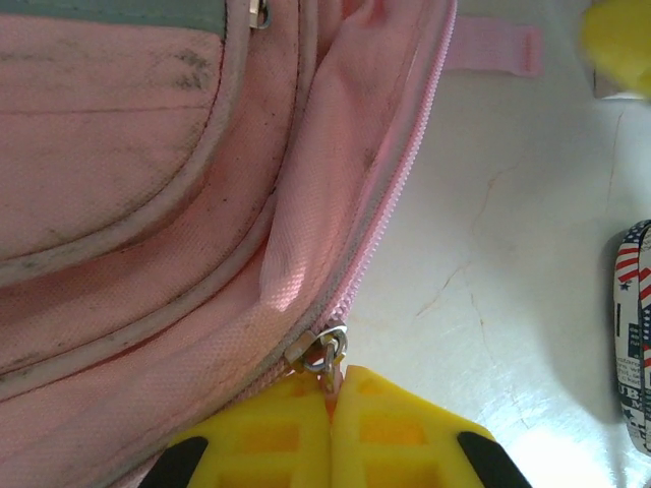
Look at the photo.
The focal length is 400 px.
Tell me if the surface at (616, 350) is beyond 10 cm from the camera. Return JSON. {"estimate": true}
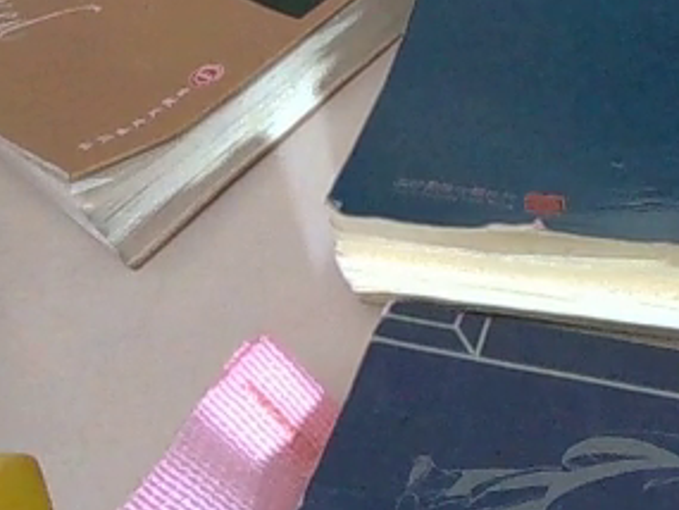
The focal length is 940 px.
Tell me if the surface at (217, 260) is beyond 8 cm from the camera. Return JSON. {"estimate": true}
